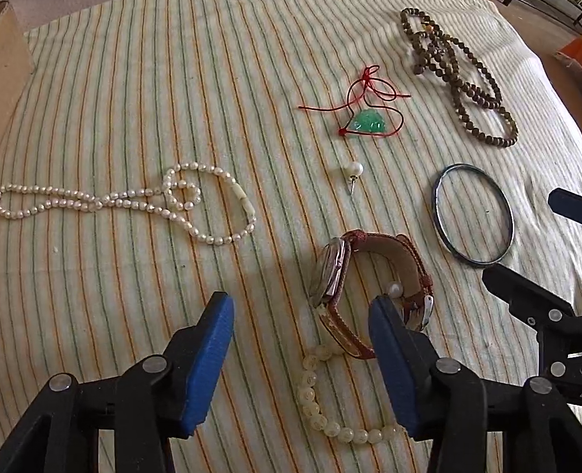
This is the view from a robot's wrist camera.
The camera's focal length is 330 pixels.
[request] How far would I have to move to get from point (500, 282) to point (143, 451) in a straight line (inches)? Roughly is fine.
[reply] around 6 in
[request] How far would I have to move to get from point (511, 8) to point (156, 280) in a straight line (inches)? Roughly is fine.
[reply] around 76 in
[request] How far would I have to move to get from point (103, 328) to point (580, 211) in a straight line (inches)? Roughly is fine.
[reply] around 11 in
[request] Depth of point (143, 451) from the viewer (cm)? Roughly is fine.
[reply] around 5 cm
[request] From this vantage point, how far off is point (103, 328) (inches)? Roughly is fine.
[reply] around 5 in
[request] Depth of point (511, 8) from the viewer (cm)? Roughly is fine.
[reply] around 110 cm
